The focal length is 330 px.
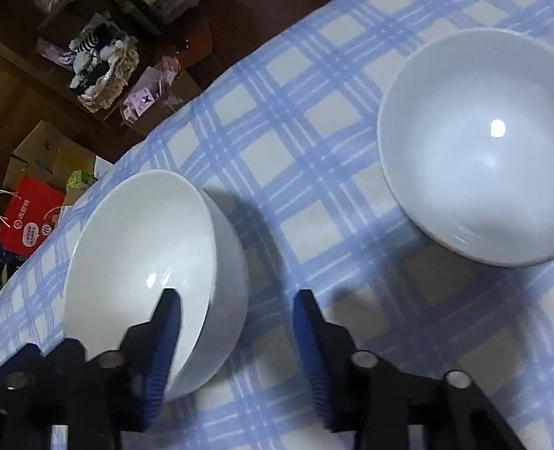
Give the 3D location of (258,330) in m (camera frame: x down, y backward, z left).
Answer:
(0.060, -0.177, 0.010)

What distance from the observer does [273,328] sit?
173 mm

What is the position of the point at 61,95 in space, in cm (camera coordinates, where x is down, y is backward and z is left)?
(-48.1, -94.0, 78.5)

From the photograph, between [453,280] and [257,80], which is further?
[257,80]

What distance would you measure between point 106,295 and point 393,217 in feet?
0.62

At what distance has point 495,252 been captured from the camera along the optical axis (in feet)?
0.33

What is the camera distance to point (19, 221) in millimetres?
726

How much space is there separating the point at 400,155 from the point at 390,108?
23 mm

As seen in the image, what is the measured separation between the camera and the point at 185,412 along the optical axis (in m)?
0.18

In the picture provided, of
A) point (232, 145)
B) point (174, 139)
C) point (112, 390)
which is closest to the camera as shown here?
point (112, 390)

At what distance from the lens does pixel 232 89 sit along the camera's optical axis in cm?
23.3

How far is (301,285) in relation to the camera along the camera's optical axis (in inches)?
6.92

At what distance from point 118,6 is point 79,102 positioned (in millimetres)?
459

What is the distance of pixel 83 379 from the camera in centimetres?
6.4

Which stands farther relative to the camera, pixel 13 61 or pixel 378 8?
pixel 13 61

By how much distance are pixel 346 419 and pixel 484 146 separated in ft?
0.50

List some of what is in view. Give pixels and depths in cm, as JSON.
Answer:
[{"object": "cloth", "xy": [344, 49], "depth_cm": 20.2}, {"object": "white bowl", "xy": [143, 260], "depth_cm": 20.4}]

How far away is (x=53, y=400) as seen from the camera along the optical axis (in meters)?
0.06
